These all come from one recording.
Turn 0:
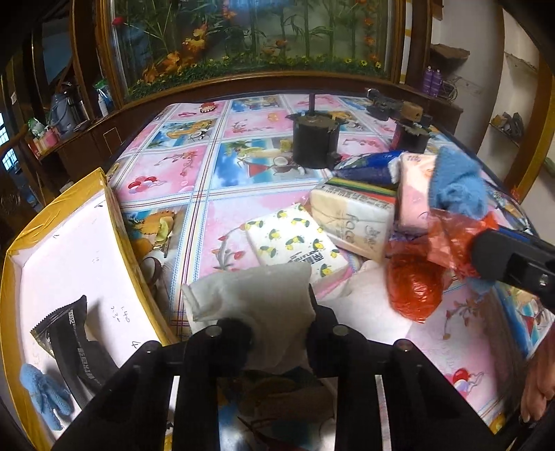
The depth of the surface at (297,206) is 18cm.
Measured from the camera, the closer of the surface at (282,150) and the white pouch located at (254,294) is the white pouch located at (254,294).
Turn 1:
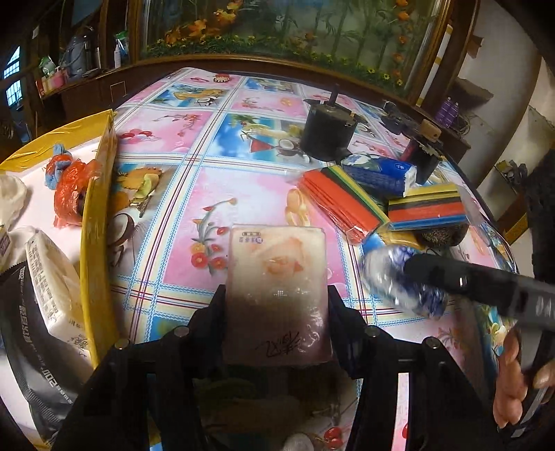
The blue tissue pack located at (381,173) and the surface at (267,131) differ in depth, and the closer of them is the blue tissue pack located at (381,173).
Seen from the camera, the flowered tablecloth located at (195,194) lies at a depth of 17cm.
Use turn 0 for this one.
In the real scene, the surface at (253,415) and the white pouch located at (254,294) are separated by 9cm, point to point.
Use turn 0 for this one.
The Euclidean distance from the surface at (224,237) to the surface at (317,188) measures 9cm.
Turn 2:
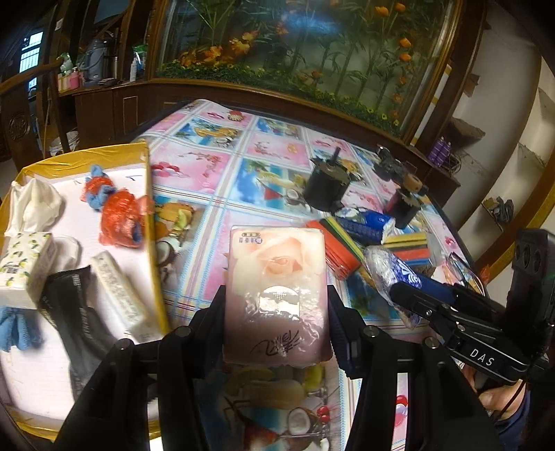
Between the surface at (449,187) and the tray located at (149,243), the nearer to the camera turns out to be the tray located at (149,243).
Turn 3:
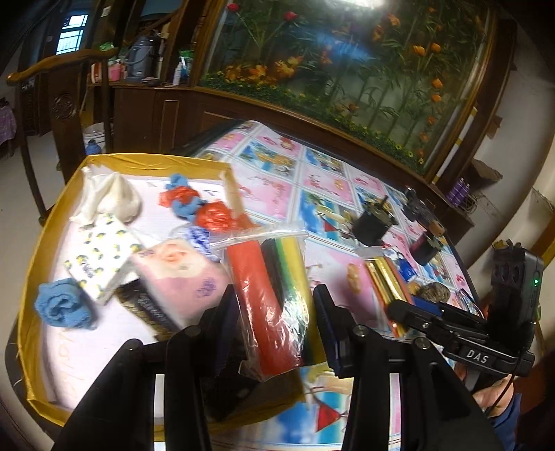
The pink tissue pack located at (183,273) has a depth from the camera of 14cm.
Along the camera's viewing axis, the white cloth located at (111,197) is 18cm out.
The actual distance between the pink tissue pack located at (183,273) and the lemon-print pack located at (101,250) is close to 9cm.
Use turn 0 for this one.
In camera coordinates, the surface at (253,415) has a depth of 10cm.
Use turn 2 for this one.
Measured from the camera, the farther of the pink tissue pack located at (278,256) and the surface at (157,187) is the surface at (157,187).
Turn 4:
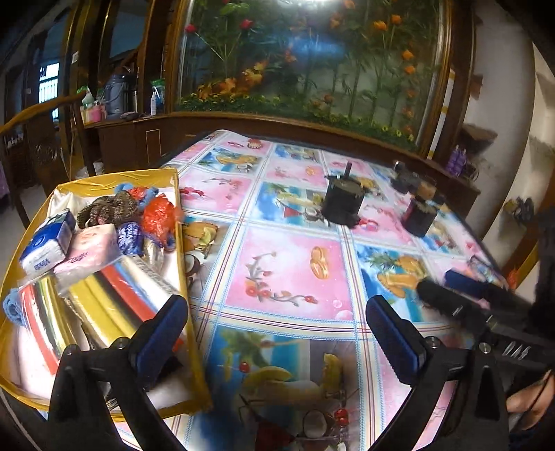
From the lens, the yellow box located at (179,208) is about 22cm away.
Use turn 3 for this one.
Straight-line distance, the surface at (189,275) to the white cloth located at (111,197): 14cm.
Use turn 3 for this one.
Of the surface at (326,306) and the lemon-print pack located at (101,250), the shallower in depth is the surface at (326,306).
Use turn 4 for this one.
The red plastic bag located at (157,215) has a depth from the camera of 21cm.
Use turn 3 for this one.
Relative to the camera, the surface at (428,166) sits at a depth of 125cm.
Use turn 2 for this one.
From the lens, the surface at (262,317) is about 10cm away.
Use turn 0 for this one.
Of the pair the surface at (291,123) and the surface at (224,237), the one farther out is the surface at (291,123).
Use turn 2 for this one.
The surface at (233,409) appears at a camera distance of 12cm.
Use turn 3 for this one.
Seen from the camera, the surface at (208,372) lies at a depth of 6cm.
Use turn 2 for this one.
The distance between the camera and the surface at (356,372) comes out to 7cm.
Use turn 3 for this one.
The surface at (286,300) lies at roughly 11cm from the camera.
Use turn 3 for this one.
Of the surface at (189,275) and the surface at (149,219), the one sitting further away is the surface at (149,219).
